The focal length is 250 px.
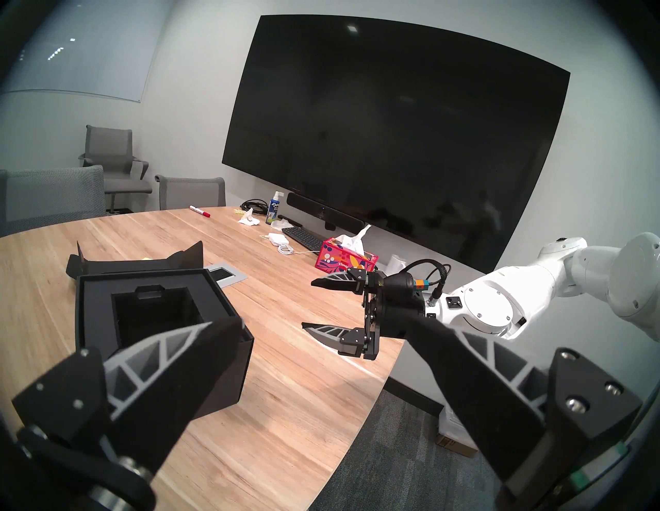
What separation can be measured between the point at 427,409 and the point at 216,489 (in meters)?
1.52

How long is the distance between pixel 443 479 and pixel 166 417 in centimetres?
158.6

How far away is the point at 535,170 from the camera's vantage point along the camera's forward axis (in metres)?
0.89

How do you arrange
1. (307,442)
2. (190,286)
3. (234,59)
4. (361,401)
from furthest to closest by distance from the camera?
1. (234,59)
2. (361,401)
3. (190,286)
4. (307,442)

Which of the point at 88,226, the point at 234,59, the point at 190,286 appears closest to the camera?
the point at 190,286

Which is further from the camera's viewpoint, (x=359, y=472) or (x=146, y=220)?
(x=359, y=472)

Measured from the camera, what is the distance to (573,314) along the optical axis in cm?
100.3

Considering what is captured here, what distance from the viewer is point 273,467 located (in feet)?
1.08

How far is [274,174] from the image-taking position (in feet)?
4.68

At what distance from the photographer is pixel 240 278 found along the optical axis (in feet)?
2.57

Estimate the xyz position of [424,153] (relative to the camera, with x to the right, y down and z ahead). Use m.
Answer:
(0.428, -0.446, 1.071)

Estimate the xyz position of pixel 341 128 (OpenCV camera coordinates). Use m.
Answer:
(0.069, -0.622, 1.209)

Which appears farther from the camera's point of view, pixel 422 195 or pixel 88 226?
pixel 422 195

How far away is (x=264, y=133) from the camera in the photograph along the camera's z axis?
4.600ft

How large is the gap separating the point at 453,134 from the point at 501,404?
1196 millimetres

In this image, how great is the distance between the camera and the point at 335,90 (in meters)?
1.18

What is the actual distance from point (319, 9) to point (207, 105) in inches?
39.93

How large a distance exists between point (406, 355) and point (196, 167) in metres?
1.99

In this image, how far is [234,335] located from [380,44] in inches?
55.94

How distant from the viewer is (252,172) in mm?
1487

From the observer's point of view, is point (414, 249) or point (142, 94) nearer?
point (414, 249)

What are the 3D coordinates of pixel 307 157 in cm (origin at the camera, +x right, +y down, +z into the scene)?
(-10.7, -51.7, 131.8)

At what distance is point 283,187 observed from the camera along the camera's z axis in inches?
55.86
